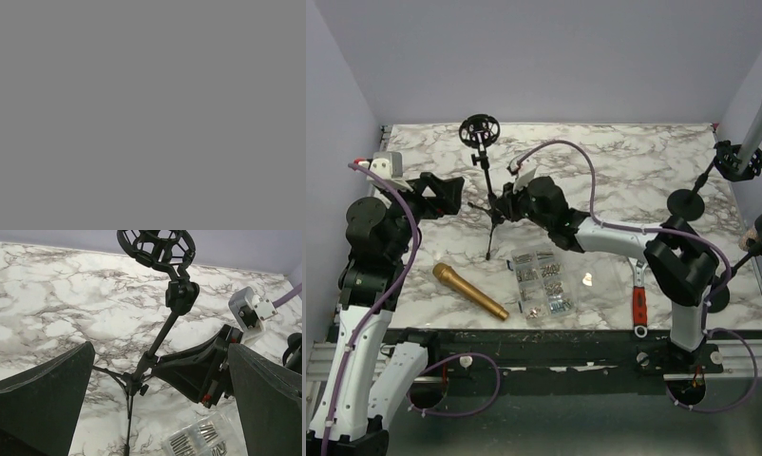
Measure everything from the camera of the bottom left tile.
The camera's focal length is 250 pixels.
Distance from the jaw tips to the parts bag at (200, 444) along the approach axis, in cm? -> 3.3
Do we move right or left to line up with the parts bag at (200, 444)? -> right
